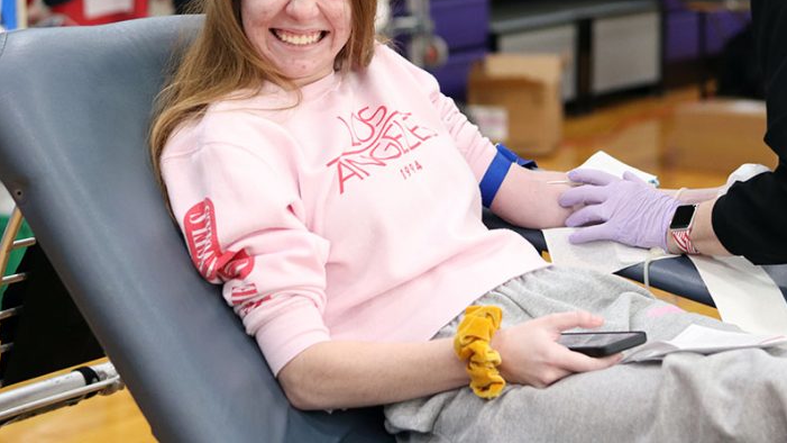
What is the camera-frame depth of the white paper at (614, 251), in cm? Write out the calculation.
Opposite edges: (542, 230), (674, 256)
Physical size parallel to the image plane ≈ 17.4 cm
Size in the image = sqrt((674 - 542)^2 + (256 - 230)^2) = 135 px
Focal length ≈ 2240 px
Distance = focal length * physical size / size in the image = 2240 * 17.4 / 135 = 288.7 cm
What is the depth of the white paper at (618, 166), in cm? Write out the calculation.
Opposite edges: (580, 165), (659, 184)
Physical size parallel to the image plane ≈ 11.3 cm
Size in the image = sqrt((659 - 580)^2 + (184 - 165)^2) = 81 px
Distance = focal length * physical size / size in the image = 2240 * 11.3 / 81 = 312.5 cm
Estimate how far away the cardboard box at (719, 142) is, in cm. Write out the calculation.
Opposite edges: (663, 154), (774, 154)
Physical size parallel to the image plane ≈ 33.3 cm
Size in the image = 774 - 663 = 111 px
Distance = focal length * physical size / size in the image = 2240 * 33.3 / 111 = 672.0 cm
